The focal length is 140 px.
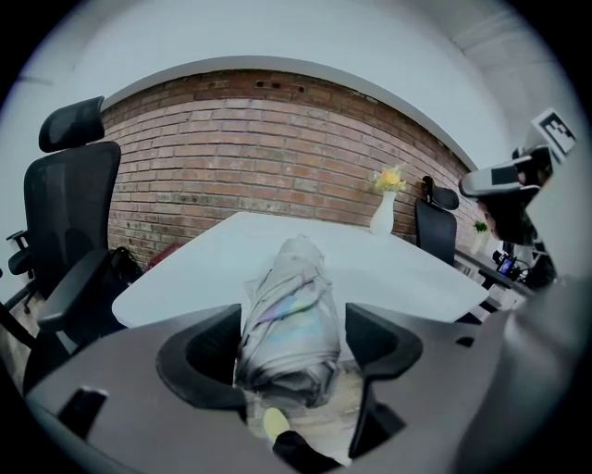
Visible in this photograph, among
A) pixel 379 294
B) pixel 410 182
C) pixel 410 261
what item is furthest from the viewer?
pixel 410 182

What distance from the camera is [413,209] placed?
737 millimetres

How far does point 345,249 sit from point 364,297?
7.70 inches

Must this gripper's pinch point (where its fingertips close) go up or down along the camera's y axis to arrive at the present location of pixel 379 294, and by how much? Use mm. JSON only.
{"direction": "down", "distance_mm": 41}

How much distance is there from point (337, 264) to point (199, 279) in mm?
249

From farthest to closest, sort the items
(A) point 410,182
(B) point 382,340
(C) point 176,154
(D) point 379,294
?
1. (A) point 410,182
2. (C) point 176,154
3. (D) point 379,294
4. (B) point 382,340

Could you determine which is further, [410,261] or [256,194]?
[256,194]

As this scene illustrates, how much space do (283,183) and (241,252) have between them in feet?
1.482

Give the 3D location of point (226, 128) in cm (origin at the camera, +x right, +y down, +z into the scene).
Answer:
(-32.3, -50.2, 51.0)

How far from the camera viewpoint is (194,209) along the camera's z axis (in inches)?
24.18

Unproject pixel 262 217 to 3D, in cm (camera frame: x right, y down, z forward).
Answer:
(-14.7, -8.5, 59.2)

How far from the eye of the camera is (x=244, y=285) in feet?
0.591

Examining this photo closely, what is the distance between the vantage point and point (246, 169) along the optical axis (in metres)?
0.585

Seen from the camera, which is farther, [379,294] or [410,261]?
[410,261]

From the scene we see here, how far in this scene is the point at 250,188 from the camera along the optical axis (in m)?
0.613

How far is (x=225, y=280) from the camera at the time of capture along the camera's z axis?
0.599ft

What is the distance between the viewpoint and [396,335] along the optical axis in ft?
0.139

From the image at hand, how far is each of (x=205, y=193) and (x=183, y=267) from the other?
0.551m

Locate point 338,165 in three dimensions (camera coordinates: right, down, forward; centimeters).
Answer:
(20.2, -34.5, 61.6)

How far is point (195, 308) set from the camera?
4.93 inches

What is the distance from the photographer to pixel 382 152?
1.998ft

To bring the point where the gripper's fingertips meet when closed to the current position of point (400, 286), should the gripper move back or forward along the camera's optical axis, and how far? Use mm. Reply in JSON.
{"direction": "forward", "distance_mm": 115}

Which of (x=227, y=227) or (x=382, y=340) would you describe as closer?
(x=382, y=340)

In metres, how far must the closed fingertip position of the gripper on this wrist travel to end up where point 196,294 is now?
0.136

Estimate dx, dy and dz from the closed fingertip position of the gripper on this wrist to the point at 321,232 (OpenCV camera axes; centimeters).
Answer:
(8.3, -6.7, 38.8)

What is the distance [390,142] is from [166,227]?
1.331 meters

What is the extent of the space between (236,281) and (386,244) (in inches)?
20.54
